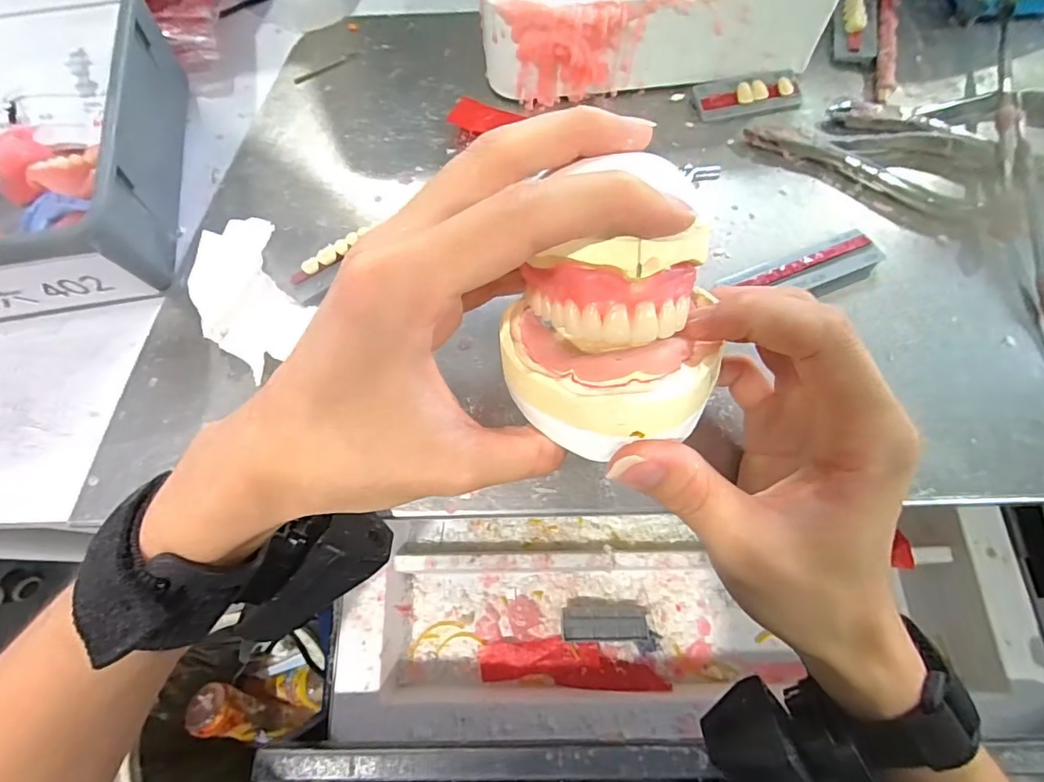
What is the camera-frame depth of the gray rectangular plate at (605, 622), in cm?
35.7
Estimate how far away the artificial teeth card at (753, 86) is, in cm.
29.6
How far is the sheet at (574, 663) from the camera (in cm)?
34.6
